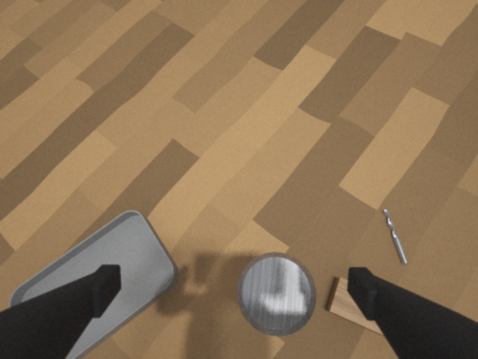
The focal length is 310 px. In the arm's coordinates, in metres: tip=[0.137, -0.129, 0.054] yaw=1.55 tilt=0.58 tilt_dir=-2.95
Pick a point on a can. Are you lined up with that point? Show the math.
Can: at (276, 294)
Going straight down, the gripper lands at: (255, 292)
Gap right in the image ≈ 0.014 m
Gap up in the image ≈ -0.001 m
Image right, in the arm's axes = (cos(yaw), sin(yaw)) = (cos(1.55), sin(1.55)) = (0.021, 1.000)
Image up, in the arm's axes = (-sin(yaw), cos(yaw)) = (-1.000, 0.021)
Move = gap right · image right + gap up · image up = 0.014 · (0.021, 1.000) + (-0.001) · (-1.000, 0.021) = (0.001, 0.014) m
Goal = tip + move = (0.137, -0.129) + (0.001, 0.014) = (0.138, -0.115) m
Distance to move = √(0.001² + 0.014²) = 0.014 m
Lined up (within 0.02 m)? 0.014 < 0.02, so yes
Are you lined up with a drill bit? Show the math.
Drill bit: at (396, 238)
Going straight down, the gripper lands at: (255, 292)
Gap right in the image ≈ 0.141 m
Gap up in the image ≈ 0.060 m
Image right, in the arm's axes = (cos(yaw), sin(yaw)) = (cos(1.55), sin(1.55)) = (0.021, 1.000)
Image up, in the arm's axes = (-sin(yaw), cos(yaw)) = (-1.000, 0.021)
Move = gap right · image right + gap up · image up = 0.141 · (0.021, 1.000) + 0.060 · (-1.000, 0.021) = (-0.057, 0.142) m
Goal = tip + move = (0.137, -0.129) + (-0.057, 0.142) = (0.080, 0.013) m
Distance to move = √((-0.057)² + 0.142²) = 0.153 m
Lined up (within 0.02 m)? 0.153 ≥ 0.02, so no
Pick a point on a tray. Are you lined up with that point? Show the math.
Tray: at (137, 269)
Going straight down, the gripper lands at: (255, 292)
Gap right in the image ≈ -0.146 m
Gap up in the image ≈ 0.032 m
Image right, in the arm's axes = (cos(yaw), sin(yaw)) = (cos(1.55), sin(1.55)) = (0.021, 1.000)
Image up, in the arm's axes = (-sin(yaw), cos(yaw)) = (-1.000, 0.021)
Move = gap right · image right + gap up · image up = -0.146 · (0.021, 1.000) + 0.032 · (-1.000, 0.021) = (-0.035, -0.145) m
Goal = tip + move = (0.137, -0.129) + (-0.035, -0.145) = (0.102, -0.274) m
Distance to move = √((-0.035)² + (-0.145)²) = 0.149 m
Lined up (within 0.02 m)? 0.149 ≥ 0.02, so no
